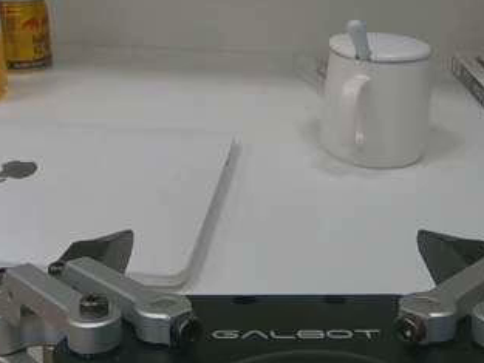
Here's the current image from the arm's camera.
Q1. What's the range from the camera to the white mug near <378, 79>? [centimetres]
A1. 47.4

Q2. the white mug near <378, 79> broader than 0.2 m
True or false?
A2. false

